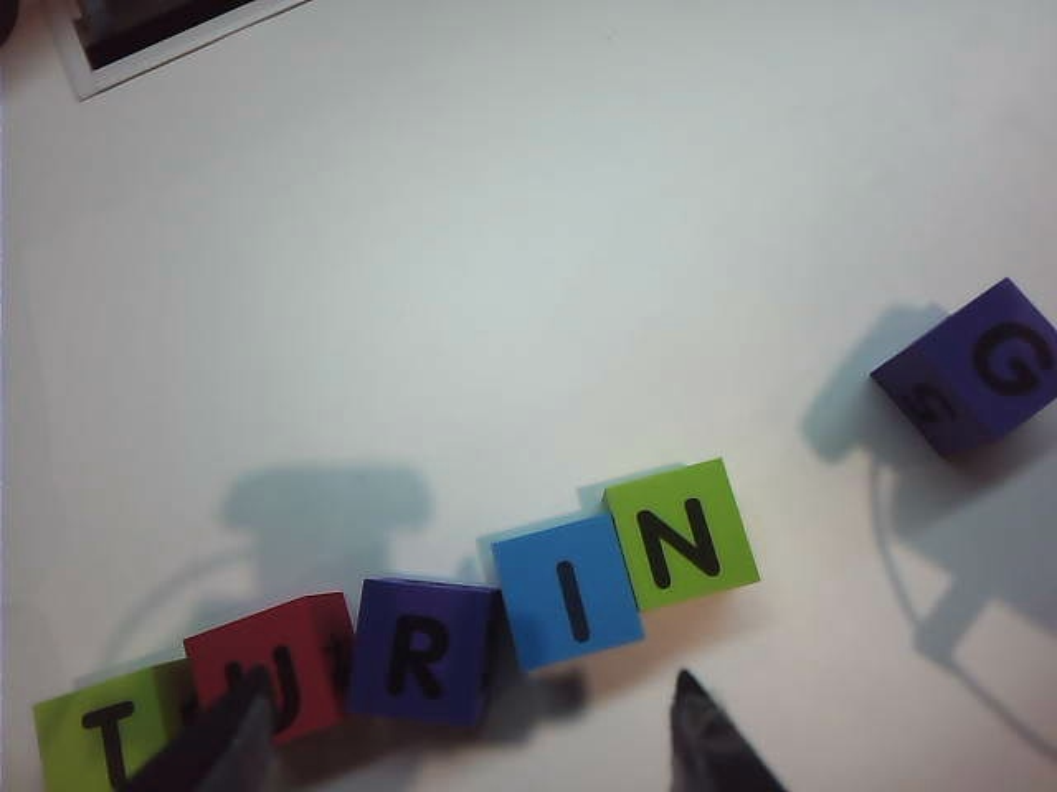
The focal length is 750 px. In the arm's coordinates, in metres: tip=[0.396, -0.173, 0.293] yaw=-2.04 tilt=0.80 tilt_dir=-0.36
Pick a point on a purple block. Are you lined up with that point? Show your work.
Purple block: pixel (978, 375)
Going straight down, the gripper lands at: (568, 648)
Gap right in the picture ≈ 0.162 m
Gap up in the picture ≈ 0.109 m
Picture right, in the arm's axes = (cos(yaw), sin(yaw)) = (cos(-2.04), sin(-2.04)) = (-0.452, -0.892)
Picture up, in the arm's axes = (-sin(yaw), cos(yaw)) = (0.892, -0.452)
Move = gap right × picture right + gap up × picture up = 0.162 × (-0.452, -0.892) + 0.109 × (0.892, -0.452) = (0.024, -0.194) m
Goal = tip + move = (0.396, -0.173) + (0.024, -0.194) = (0.420, -0.367) m
Distance to move = √(0.024² + (-0.194)²) = 0.195 m
Lined up (within 0.02 m)? 0.195 ≥ 0.02, so no
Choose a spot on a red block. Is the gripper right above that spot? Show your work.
Red block: pixel (299, 639)
Going straight down, the gripper lands at: (568, 648)
Gap right in the picture ≈ -0.096 m
Gap up in the picture ≈ 0.001 m
Picture right, in the arm's axes = (cos(yaw), sin(yaw)) = (cos(-2.04), sin(-2.04)) = (-0.452, -0.892)
Picture up, in the arm's axes = (-sin(yaw), cos(yaw)) = (0.892, -0.452)
Move = gap right × picture right + gap up × picture up = -0.096 × (-0.452, -0.892) + 0.001 × (0.892, -0.452) = (0.044, 0.085) m
Goal = tip + move = (0.396, -0.173) + (0.044, 0.085) = (0.440, -0.088) m
Distance to move = √(0.044² + 0.085²) = 0.096 m
Lined up (within 0.02 m)? 0.096 ≥ 0.02, so no
